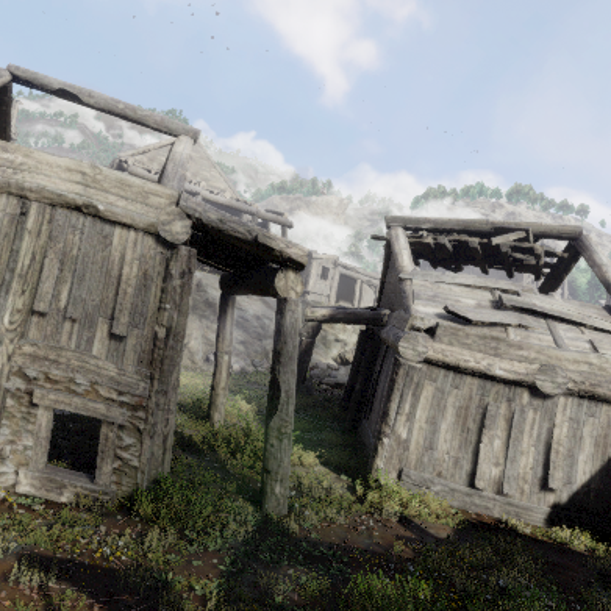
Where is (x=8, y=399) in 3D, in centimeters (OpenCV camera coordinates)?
(-432, 136, 698)

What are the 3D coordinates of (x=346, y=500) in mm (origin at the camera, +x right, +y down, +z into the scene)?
(632, 3393, 9695)

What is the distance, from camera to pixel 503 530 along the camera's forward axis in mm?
9810

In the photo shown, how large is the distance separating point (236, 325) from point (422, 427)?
57.1 feet

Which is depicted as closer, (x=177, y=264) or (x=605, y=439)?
(x=177, y=264)

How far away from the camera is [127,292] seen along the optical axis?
754 cm

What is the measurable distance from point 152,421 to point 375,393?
6.62 m

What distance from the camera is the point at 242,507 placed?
8.32 metres

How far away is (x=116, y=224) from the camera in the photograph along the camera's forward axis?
7582 mm

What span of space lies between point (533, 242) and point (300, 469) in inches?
363

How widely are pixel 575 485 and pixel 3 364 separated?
10120 millimetres

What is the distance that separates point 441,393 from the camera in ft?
35.0

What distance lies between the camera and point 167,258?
7.83m

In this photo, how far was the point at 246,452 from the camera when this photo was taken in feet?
35.1

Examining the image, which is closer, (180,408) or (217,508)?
(217,508)

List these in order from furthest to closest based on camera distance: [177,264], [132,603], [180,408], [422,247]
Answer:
[422,247] → [180,408] → [177,264] → [132,603]

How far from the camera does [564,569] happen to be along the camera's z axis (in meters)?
8.68

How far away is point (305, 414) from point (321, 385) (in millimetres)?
7452

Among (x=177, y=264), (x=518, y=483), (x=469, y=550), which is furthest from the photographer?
(x=518, y=483)

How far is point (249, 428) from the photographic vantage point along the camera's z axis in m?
11.4

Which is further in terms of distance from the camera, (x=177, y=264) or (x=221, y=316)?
(x=221, y=316)

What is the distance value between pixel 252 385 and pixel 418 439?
11.3 m

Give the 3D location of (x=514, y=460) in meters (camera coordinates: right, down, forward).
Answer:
(3.78, 2.77, 10.50)
